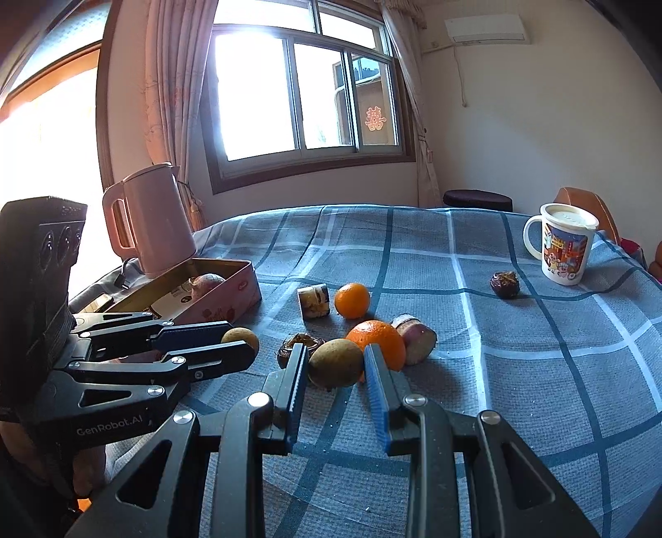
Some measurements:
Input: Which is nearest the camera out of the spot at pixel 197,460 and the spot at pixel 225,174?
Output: The spot at pixel 197,460
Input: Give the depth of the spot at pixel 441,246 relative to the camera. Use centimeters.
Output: 36.9 cm
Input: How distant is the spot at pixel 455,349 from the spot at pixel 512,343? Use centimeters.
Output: 6.0 cm
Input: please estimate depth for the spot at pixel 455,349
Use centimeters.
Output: 19.6 cm
